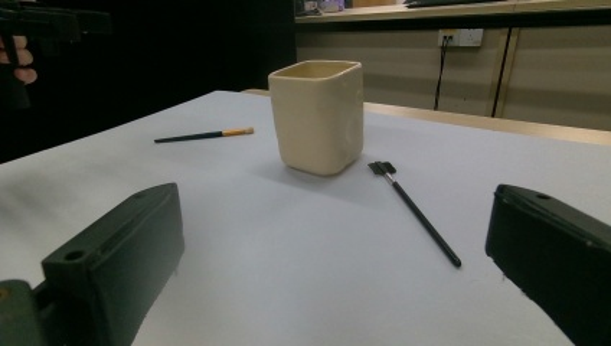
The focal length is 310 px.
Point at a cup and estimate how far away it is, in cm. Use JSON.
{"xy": [317, 85], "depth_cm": 29.5}
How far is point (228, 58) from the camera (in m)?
1.321
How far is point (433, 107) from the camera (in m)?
1.493
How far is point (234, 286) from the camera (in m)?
0.233
